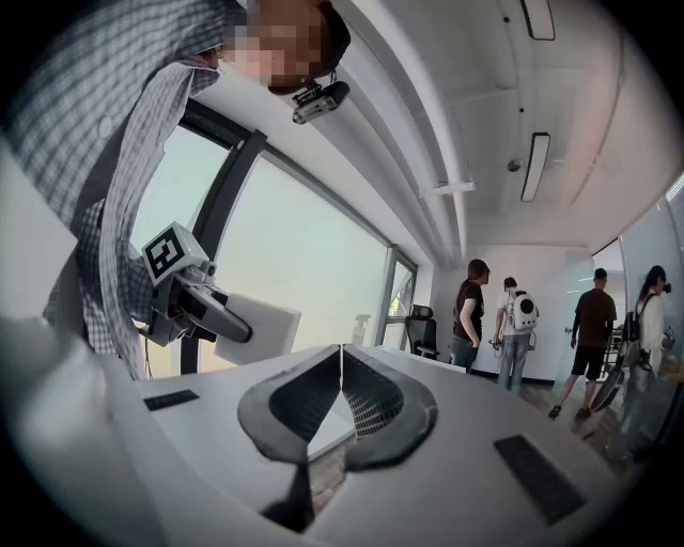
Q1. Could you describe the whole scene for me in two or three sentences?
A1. This is a fisheye view of a bright, white-walled room with large windows along the left side. A person in a checked shirt leans in at the upper left beside a device with a black-and-white marker cube, and dark gripper fingers point forward over a pale surface in the foreground. Several other people are standing or walking in the background on the right.

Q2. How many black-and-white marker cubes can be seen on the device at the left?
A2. There is one marker cube on the device.

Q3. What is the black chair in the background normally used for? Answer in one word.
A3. Sitting

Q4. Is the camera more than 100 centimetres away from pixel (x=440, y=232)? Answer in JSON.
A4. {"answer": true}

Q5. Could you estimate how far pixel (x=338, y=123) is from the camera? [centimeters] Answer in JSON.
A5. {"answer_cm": 73.6}

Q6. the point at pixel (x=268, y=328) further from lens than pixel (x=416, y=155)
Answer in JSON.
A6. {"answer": false}

